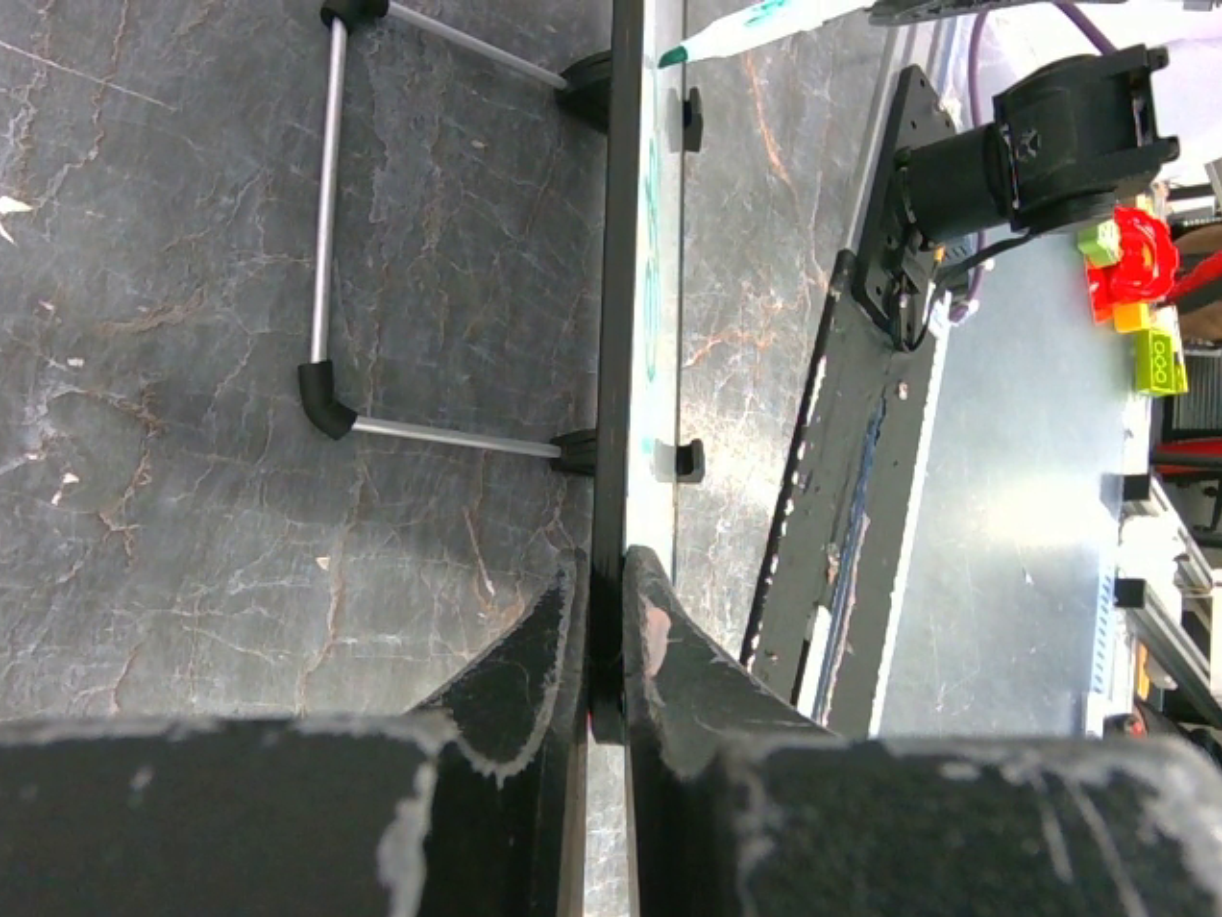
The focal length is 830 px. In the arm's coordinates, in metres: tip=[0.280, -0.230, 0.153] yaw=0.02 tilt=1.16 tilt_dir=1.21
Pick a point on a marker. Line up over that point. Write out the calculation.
Marker: pixel (702, 47)
Where the gripper would land: (302, 574)
Error right in the image ≈ 0.030 m
Error up in the image ≈ 0.116 m
Image right, in the arm's axes = (cos(yaw), sin(yaw)) = (cos(0.02), sin(0.02)) = (1.000, 0.020)
Image up, in the arm's axes = (-sin(yaw), cos(yaw)) = (-0.020, 1.000)
Move = error right · image right + error up · image up = 0.030 · (1.000, 0.020) + 0.116 · (-0.020, 1.000) = (0.028, 0.117) m
Target = tip + move = (0.280, -0.230) + (0.028, 0.117) = (0.308, -0.113) m
Distance to move = √(0.028² + 0.117²) = 0.120 m
Already lined up (within 0.02 m)? 0.120 ≥ 0.02, so no
